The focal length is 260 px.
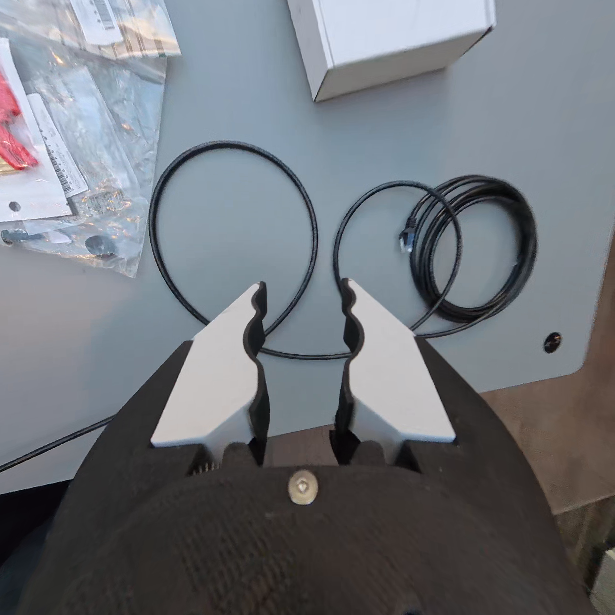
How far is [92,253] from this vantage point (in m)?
0.237

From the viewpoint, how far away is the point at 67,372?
10.19 inches

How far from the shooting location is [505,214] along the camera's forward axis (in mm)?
330

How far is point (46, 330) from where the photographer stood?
246 millimetres

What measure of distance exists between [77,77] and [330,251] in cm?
25.6

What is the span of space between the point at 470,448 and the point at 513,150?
39.7 centimetres

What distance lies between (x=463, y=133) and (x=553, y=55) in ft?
0.451

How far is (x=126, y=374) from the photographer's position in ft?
0.894

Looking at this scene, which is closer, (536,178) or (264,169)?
(264,169)

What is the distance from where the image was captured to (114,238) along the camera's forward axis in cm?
23.7

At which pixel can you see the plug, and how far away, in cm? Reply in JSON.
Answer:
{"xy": [407, 236], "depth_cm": 29.5}

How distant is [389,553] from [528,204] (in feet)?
1.429

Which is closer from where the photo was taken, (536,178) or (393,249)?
(393,249)

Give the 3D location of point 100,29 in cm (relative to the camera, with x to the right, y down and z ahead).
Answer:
(-15.9, -21.3, 19.8)

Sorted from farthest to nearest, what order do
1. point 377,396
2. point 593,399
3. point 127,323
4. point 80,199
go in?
1. point 593,399
2. point 127,323
3. point 80,199
4. point 377,396

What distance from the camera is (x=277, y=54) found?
9.31 inches

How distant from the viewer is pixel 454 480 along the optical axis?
2.15 inches

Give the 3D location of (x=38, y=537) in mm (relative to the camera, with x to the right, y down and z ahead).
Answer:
(-357, 305, 342)
